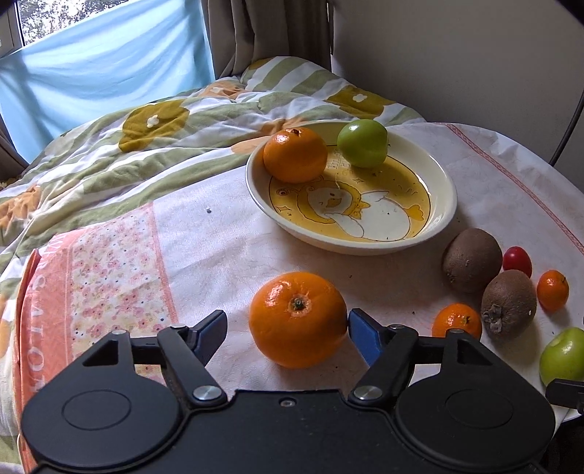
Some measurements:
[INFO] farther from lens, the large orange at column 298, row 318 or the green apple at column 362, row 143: green apple
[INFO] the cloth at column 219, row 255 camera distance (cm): 22.3
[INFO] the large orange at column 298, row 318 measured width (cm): 5.4
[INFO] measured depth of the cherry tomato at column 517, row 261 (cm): 17.9
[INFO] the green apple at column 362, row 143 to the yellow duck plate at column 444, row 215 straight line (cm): 10.9
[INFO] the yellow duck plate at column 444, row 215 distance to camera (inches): 7.8
